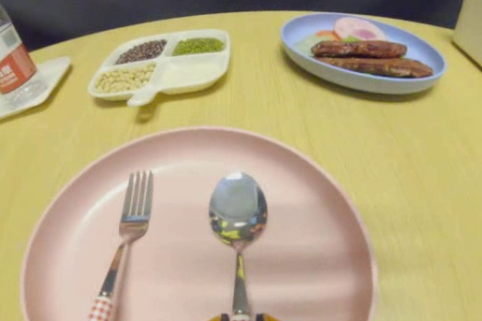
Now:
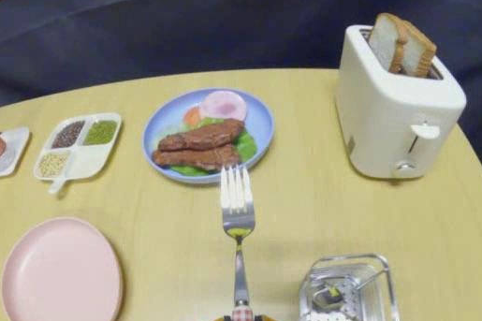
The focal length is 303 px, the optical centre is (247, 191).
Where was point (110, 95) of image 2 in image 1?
[189, 23]
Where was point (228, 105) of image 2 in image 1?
[365, 31]
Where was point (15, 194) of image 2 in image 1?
[50, 129]
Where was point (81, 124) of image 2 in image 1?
[161, 42]
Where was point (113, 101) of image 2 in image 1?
[199, 24]
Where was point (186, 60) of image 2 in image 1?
[267, 5]
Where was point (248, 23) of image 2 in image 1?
out of view
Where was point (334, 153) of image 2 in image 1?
out of view
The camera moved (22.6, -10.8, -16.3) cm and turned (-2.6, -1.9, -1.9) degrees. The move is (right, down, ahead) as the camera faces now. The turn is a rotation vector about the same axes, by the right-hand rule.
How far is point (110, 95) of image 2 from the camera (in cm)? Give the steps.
Match in image 1: (189, 23)
Lens distortion: too large to triangulate
Estimated depth ≈ 58.6 cm
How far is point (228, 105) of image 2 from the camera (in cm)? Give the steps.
Match in image 1: (365, 31)
Lens distortion: too large to triangulate
Estimated depth ≈ 50.1 cm
